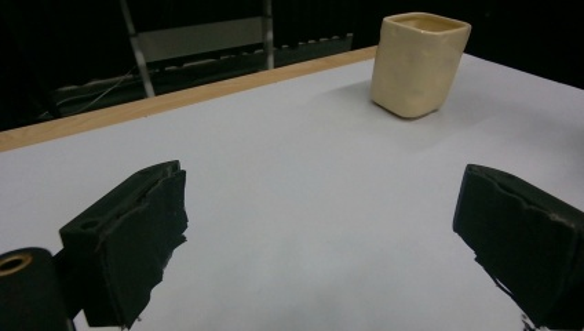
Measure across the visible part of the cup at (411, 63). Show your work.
True span ≈ 10.1 cm
Opposite edges: (376, 55), (455, 74)
Span in the image = √((455 − 376)² + (74 − 55)²) = 81 px
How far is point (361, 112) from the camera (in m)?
0.407
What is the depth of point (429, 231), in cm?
25.1
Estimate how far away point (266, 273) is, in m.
0.218
